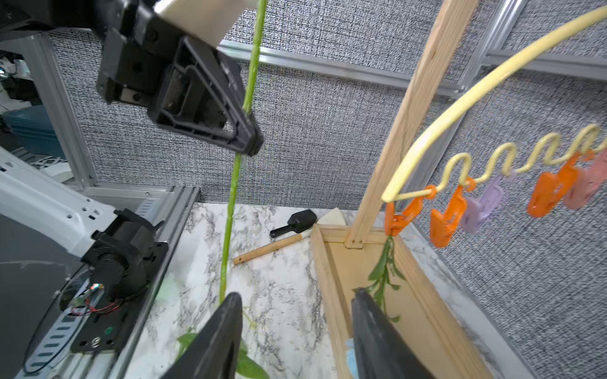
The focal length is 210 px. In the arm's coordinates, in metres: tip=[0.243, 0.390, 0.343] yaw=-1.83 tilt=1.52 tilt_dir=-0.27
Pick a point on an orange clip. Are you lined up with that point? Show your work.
Orange clip: pixel (547, 186)
Spot straight below the gripper: below the picture
Error right in the picture ≈ 0.266 m
Error up in the picture ≈ 0.140 m
Picture right, in the arm's axes = (cos(yaw), sin(yaw)) = (cos(-1.83), sin(-1.83)) = (-0.256, -0.967)
Picture up, in the arm's axes = (-sin(yaw), cos(yaw)) = (0.967, -0.256)
Move = error right × picture right + error up × picture up = 0.266 × (-0.256, -0.967) + 0.140 × (0.967, -0.256) = (0.067, -0.293) m
Target = tip + move = (0.243, 0.390) + (0.067, -0.293) = (0.310, 0.097) m
Length of the move = √(0.067² + (-0.293)²) = 0.301 m
Lined up (within 0.02 m)? 0.301 ≥ 0.02, so no
